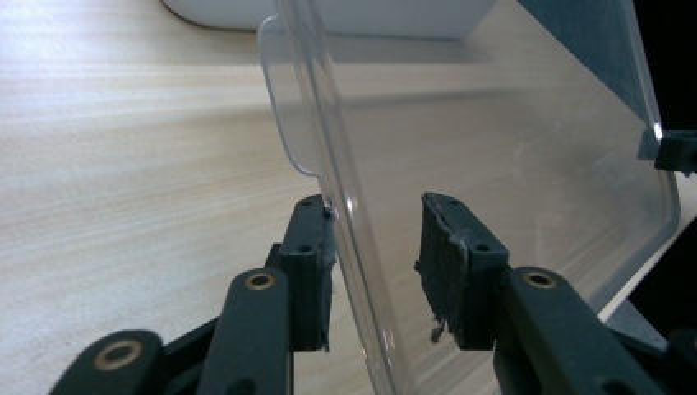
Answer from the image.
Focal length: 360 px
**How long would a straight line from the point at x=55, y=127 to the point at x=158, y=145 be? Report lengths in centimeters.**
3.8 cm.

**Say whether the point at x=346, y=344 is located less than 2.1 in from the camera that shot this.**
No.

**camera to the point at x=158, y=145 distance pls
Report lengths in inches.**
6.2 in.

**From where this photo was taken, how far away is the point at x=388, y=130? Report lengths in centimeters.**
23.0 cm.

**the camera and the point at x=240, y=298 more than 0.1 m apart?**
No.

